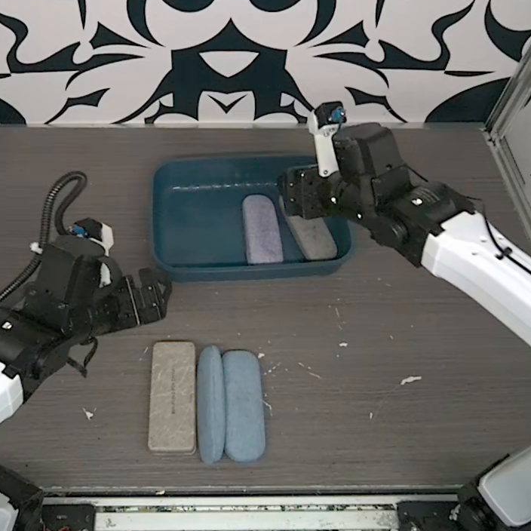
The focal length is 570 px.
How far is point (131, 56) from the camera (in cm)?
113.3
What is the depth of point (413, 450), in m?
0.835
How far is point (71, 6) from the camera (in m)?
1.052
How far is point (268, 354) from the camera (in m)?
0.918
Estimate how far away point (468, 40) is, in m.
1.118
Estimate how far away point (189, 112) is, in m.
1.246
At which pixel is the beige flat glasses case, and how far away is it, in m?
(172, 397), 0.839 m
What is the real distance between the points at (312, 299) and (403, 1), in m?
0.573
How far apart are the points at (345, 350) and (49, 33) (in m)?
0.786
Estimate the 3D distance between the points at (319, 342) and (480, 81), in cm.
67.5
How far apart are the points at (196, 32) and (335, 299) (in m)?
0.559
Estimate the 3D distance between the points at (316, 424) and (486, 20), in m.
0.799
